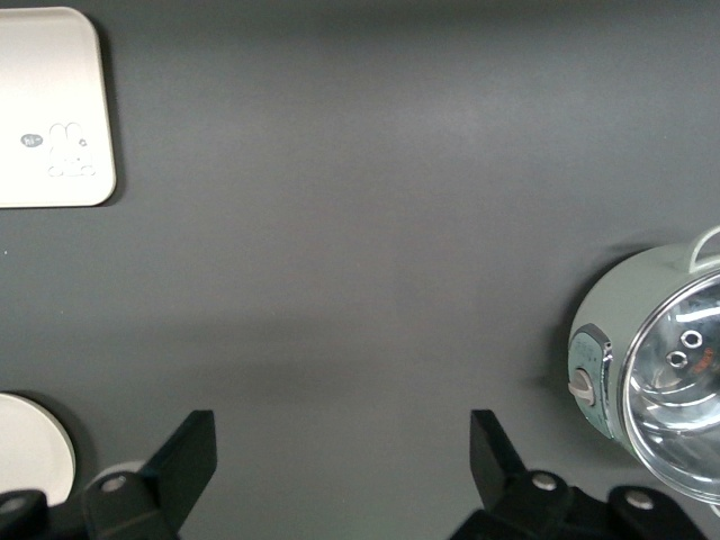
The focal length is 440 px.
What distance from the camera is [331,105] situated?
505 mm

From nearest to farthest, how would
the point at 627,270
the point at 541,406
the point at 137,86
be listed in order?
the point at 627,270, the point at 137,86, the point at 541,406

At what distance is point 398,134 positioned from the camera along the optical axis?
0.51 m

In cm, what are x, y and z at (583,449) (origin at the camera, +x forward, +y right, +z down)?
(57.0, 29.1, 23.5)

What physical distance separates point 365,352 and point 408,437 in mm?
131

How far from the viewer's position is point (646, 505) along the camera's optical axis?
93 mm

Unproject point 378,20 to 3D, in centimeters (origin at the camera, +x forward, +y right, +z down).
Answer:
(48.6, 1.7, -28.2)

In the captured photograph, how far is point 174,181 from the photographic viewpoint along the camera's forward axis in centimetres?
52.9

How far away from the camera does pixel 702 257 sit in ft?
1.39

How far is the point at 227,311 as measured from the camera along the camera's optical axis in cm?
55.6

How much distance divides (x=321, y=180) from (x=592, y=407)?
1.296 ft

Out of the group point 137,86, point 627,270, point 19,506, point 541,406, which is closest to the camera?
point 19,506

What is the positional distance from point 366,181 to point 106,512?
1.496 feet

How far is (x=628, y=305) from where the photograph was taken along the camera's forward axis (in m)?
0.44

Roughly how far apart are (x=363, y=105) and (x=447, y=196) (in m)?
0.14

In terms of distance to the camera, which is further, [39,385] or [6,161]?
[39,385]

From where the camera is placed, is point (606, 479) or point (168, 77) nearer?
point (168, 77)

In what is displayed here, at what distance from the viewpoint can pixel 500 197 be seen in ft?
1.69

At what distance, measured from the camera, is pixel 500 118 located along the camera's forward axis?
0.50 m

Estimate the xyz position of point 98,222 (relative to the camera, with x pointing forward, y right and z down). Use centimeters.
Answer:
(54.3, -33.3, -6.2)

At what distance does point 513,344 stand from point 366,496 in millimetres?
290

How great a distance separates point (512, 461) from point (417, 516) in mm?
565
